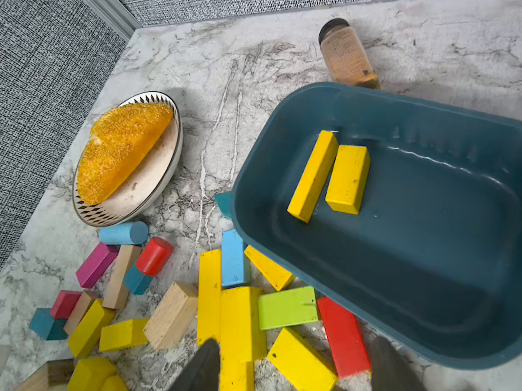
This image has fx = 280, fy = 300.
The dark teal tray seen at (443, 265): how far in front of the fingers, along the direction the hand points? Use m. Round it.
0.13 m
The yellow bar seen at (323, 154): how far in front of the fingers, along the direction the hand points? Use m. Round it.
0.22 m
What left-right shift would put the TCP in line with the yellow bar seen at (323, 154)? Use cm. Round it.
Right 3 cm
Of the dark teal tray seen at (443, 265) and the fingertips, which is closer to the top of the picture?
The dark teal tray seen at (443, 265)
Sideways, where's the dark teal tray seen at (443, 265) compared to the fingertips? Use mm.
Right 127 mm
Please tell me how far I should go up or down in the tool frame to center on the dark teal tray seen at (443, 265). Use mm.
Down 70 mm
